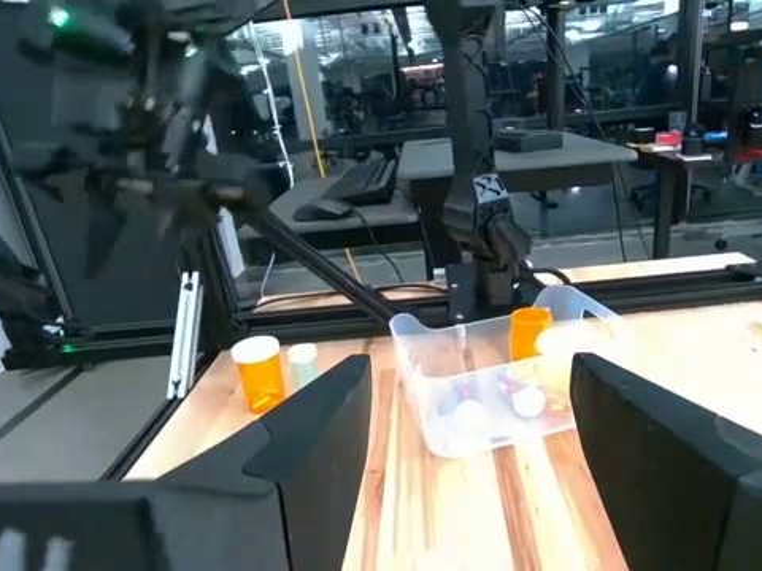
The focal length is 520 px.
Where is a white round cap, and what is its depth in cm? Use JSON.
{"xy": [254, 349], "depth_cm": 49.4}
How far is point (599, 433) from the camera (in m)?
0.091
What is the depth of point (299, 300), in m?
0.768
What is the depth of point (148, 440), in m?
0.479
